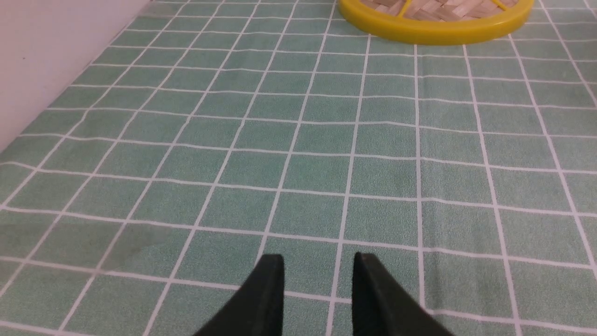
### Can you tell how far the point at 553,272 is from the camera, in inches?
roughly 8.9 in

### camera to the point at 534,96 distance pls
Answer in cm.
roughly 34.4 cm

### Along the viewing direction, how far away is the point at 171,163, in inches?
roughly 12.1 in

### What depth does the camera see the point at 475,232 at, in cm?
roughly 24.8 cm

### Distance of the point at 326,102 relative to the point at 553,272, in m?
roughly 0.203 m

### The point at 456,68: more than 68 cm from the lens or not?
nope

